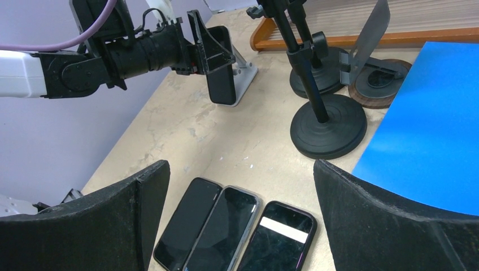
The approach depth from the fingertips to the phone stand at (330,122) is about 15.9 cm.
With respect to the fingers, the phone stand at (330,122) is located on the right.
